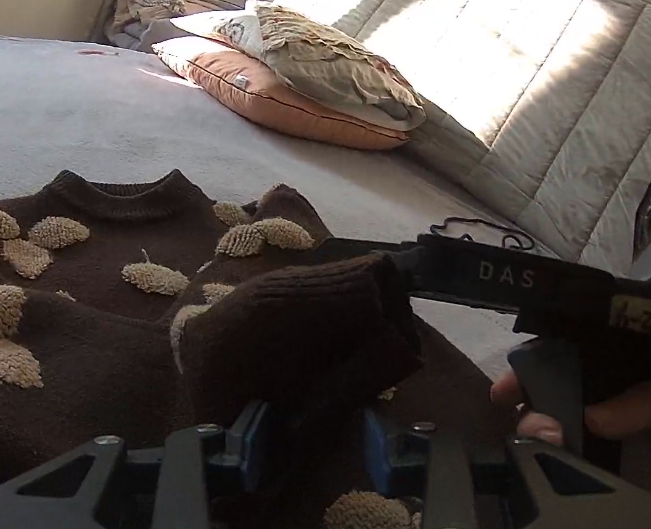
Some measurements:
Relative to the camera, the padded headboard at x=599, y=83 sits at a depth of 758 millimeters.
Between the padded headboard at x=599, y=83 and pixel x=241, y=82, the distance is 711 millimeters.
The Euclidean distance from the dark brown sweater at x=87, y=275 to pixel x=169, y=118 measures 500 millimeters.
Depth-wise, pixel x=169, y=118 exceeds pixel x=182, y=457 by 614 millimeters.
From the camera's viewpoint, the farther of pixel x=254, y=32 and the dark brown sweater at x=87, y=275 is pixel x=254, y=32.
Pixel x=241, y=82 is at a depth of 807 millimeters.
